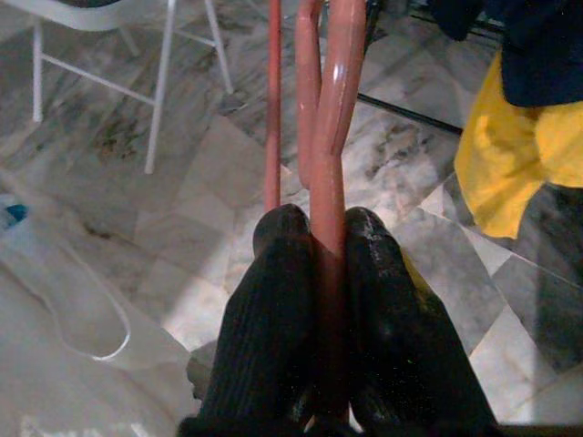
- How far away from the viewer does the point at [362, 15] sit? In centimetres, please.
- about 8.5 centimetres
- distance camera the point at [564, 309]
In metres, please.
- about 0.834 metres
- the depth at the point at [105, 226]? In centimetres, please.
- about 86.8 centimetres
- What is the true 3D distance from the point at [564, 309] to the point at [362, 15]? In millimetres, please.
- about 989 millimetres
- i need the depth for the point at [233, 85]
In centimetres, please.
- about 120.4 centimetres
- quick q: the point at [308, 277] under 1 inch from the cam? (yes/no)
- no
